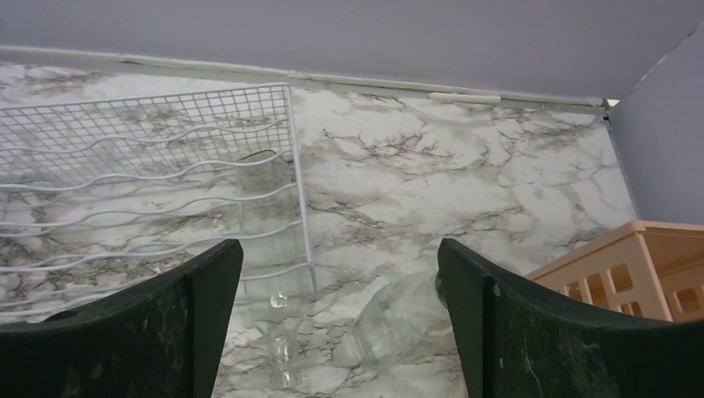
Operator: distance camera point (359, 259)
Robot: The depth is 45.2 centimeters.
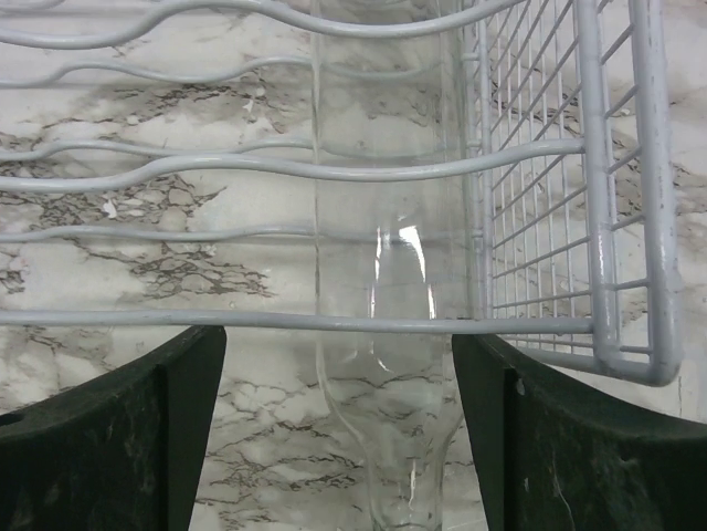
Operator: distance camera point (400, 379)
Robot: The depth is 22.3 centimeters.
